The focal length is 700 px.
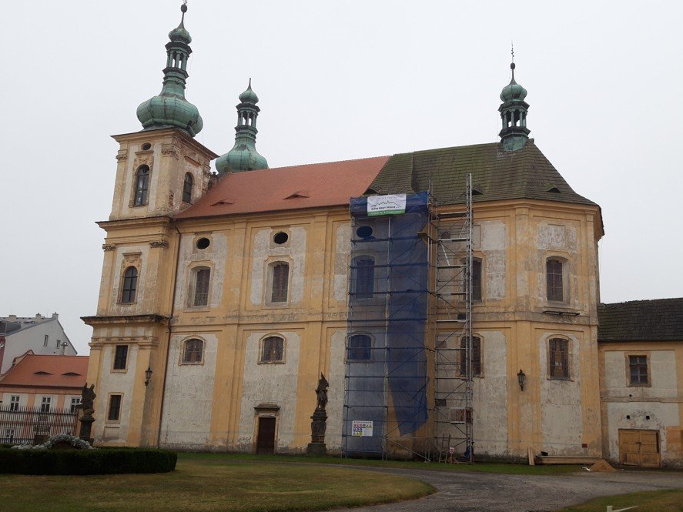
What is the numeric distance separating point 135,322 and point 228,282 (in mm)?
5055

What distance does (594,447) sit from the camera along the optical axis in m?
27.5

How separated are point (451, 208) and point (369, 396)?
9370 millimetres

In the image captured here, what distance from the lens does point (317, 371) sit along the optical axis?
105ft

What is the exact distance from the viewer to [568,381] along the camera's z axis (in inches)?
1123

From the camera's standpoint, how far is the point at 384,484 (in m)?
16.7

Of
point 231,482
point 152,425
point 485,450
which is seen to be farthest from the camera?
point 152,425

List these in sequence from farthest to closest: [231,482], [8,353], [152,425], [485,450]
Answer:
[8,353], [152,425], [485,450], [231,482]

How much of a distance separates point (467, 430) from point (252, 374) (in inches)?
422

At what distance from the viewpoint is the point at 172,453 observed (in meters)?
19.2

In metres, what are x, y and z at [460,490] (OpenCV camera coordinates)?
(2.89, 5.70, 16.63)

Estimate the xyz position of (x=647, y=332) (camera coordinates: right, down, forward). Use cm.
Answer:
(1294, 325, 2878)

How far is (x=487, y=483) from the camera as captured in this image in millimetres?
18695

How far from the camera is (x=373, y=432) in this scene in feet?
97.6

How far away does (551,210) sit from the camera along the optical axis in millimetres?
30595

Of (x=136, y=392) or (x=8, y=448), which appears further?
(x=136, y=392)

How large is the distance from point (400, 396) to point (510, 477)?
30.5 ft

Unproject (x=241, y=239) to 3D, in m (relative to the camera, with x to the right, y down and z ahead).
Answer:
(-5.01, -0.80, 35.46)

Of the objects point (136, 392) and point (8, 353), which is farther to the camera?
point (8, 353)

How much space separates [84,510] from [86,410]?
23153 millimetres

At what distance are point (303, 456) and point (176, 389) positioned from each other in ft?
27.1

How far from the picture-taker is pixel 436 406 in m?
29.8

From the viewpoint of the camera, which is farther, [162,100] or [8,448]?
[162,100]
